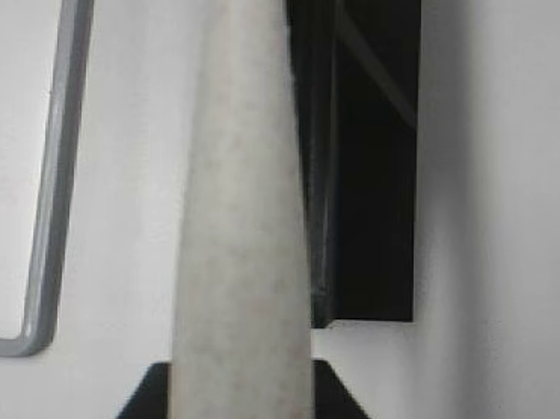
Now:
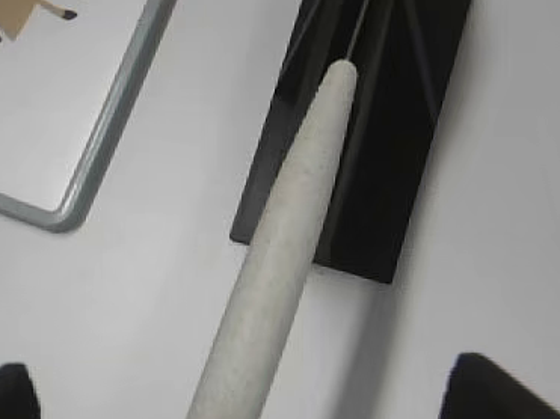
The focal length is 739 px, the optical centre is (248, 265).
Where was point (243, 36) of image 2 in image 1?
[174, 80]
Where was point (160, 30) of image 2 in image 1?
[79, 97]
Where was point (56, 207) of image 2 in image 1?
[17, 334]
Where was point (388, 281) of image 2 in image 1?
[410, 320]
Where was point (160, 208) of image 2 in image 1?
[133, 302]
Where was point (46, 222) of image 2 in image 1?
[8, 352]
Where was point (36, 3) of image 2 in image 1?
out of view
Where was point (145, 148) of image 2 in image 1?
[98, 237]
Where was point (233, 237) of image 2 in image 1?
hidden
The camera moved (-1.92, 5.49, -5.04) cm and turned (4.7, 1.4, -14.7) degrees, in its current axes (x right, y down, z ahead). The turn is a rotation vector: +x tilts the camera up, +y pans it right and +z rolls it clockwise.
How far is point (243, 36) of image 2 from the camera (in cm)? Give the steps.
Same point in image 1: (174, 80)
Lens distortion: small
Without the rotation = (174, 80) rotated by (-4.7, -1.4, 14.7) degrees = (198, 128)
Disparity in y = 128 - 36 = 92 px
Pixels from centre = 128 - 265 = -137 px
Depth = (focal length × move down - pixels from centre × move ahead) / disparity = (739 × 5.49 - (-137) × (-5.04)) / 92 = (4057.11 - 690.48) / 92 = 3366.63 / 92 = 36.6 cm
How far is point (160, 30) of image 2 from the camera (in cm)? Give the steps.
Same point in image 1: (79, 97)
Lens distortion: small
Without the rotation = (79, 97) rotated by (-4.7, -1.4, 14.7) degrees = (103, 119)
Disparity in y = 119 - 30 = 89 px
Pixels from centre = 119 - 265 = -146 px
Depth = (focal length × move down - pixels from centre × move ahead) / disparity = (739 × 5.49 - (-146) × (-5.04)) / 89 = (4057.11 - 735.84) / 89 = 3321.27 / 89 = 37.3 cm
